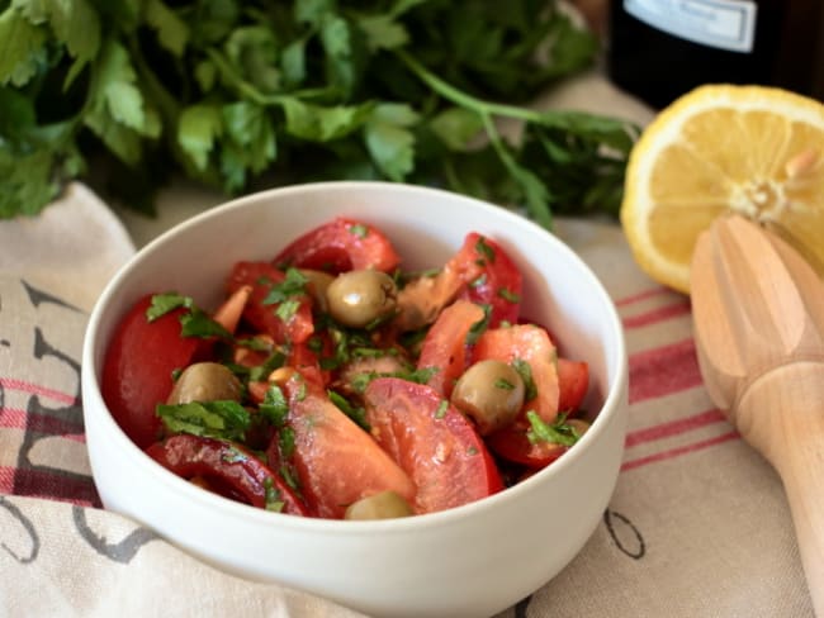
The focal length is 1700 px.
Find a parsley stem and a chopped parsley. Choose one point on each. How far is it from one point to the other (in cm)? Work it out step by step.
Parsley stem: at (468, 98), depth: about 63.1 cm
Chopped parsley: at (207, 419), depth: about 44.3 cm
Difference in the image plane: about 13.0 cm
Depth difference = 63.1 - 44.3 = 18.8 cm
Distance = sqrt(difference in the image plane^2 + depth difference^2) = sqrt(13.0^2 + 18.8^2) = 22.9 cm
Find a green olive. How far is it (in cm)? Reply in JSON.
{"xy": [489, 394], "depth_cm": 44.9}
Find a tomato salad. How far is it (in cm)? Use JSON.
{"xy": [349, 381], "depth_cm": 47.7}
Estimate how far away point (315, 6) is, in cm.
61.0
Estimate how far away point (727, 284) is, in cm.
51.9
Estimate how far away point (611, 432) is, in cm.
43.4
